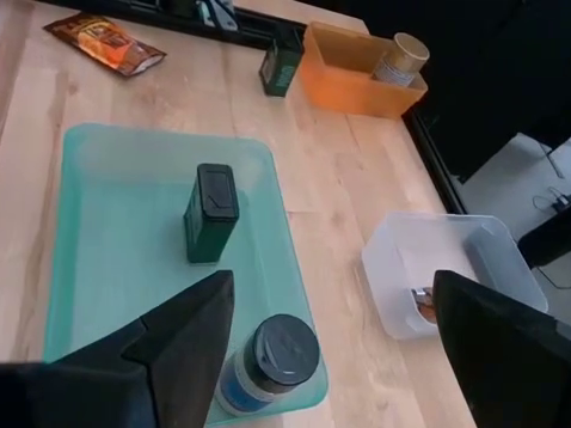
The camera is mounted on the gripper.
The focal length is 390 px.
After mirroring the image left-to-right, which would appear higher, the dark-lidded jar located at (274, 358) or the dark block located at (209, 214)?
the dark block
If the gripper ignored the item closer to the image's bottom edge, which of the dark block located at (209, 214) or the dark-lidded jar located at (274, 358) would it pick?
the dark block
